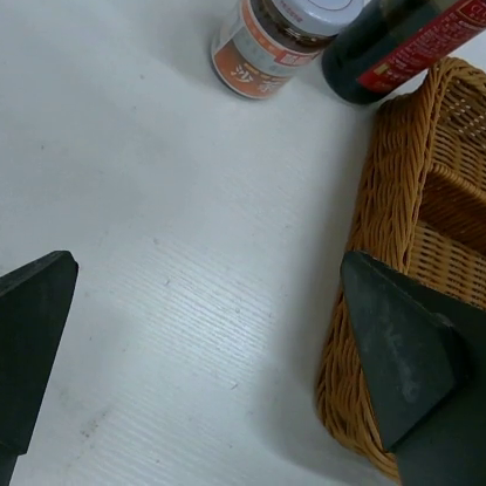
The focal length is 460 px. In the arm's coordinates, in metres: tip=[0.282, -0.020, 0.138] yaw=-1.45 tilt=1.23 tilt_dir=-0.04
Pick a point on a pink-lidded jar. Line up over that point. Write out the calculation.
Pink-lidded jar: at (288, 12)
Where the gripper would land: (119, 302)
Offset right in the image ≈ 0.061 m
Offset up in the image ≈ 0.150 m
Image right, in the arm's axes = (cos(yaw), sin(yaw)) = (cos(-1.45), sin(-1.45)) = (0.121, -0.993)
Image up, in the arm's axes = (-sin(yaw), cos(yaw)) = (0.993, 0.121)
Move = offset right · image right + offset up · image up = 0.061 · (0.121, -0.993) + 0.150 · (0.993, 0.121) = (0.156, -0.042) m
Goal = tip + move = (0.282, -0.020) + (0.156, -0.042) = (0.438, -0.062) m
Distance to move = √(0.156² + (-0.042)²) = 0.162 m
Already lined up (within 0.02 m)? 0.162 ≥ 0.02, so no
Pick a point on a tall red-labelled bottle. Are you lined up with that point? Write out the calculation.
Tall red-labelled bottle: at (440, 19)
Where the gripper would land: (119, 302)
Offset right in the image ≈ 0.159 m
Offset up in the image ≈ 0.165 m
Image right, in the arm's axes = (cos(yaw), sin(yaw)) = (cos(-1.45), sin(-1.45)) = (0.121, -0.993)
Image up, in the arm's axes = (-sin(yaw), cos(yaw)) = (0.993, 0.121)
Move = offset right · image right + offset up · image up = 0.159 · (0.121, -0.993) + 0.165 · (0.993, 0.121) = (0.183, -0.138) m
Goal = tip + move = (0.282, -0.020) + (0.183, -0.138) = (0.465, -0.158) m
Distance to move = √(0.183² + (-0.138)²) = 0.229 m
Lined up (within 0.02 m)? 0.229 ≥ 0.02, so no
